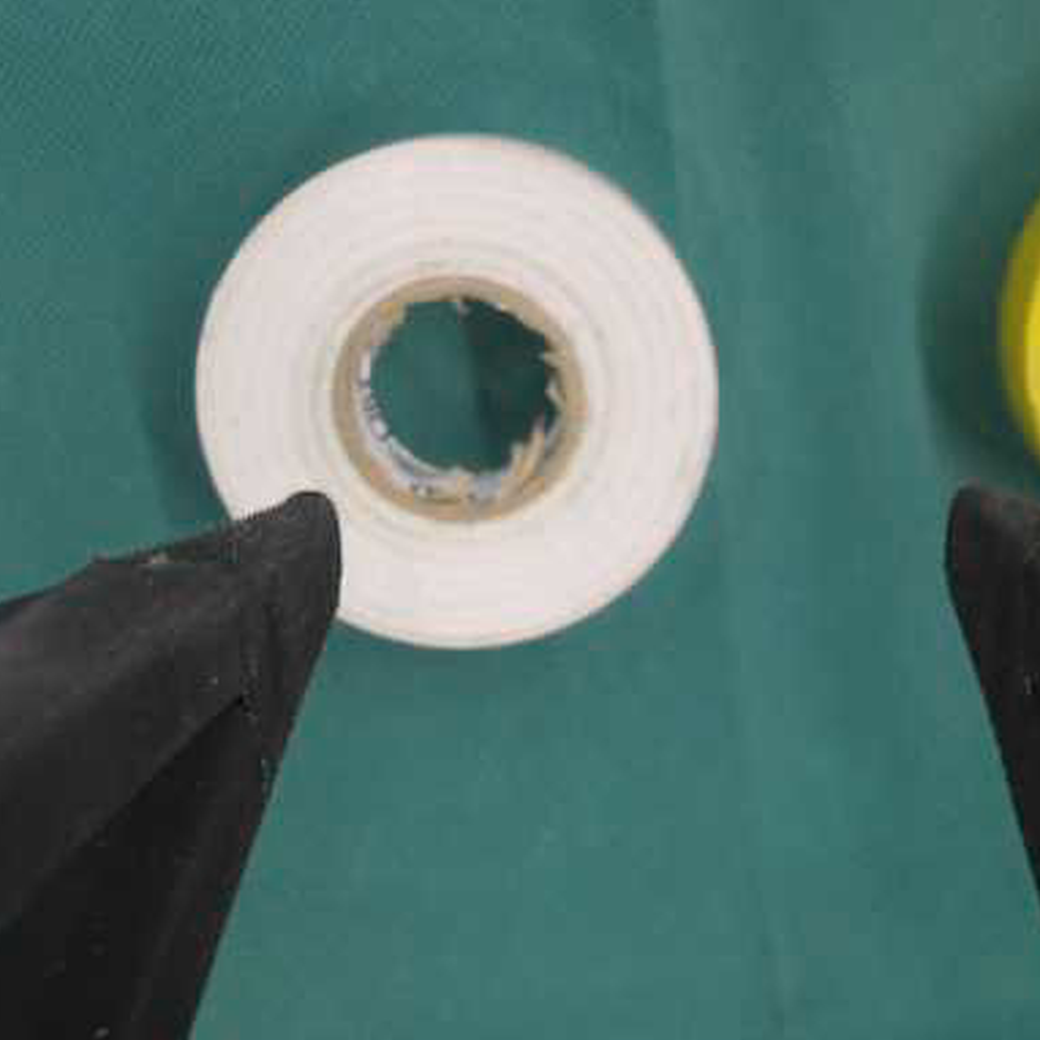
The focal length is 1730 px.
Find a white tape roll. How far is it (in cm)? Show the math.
Position in the image: (507, 556)
Opposite edges: (280, 204), (644, 568)
Span in pixels = √((644 - 280)² + (568 - 204)²) = 515 px
True span ≈ 7.5 cm
Distance from the camera = focal length · true span / span in pixels = 1730 · 7.5 / 515 = 25.2 cm
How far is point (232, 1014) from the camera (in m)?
0.297
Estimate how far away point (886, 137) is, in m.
0.264
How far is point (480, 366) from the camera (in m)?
0.270
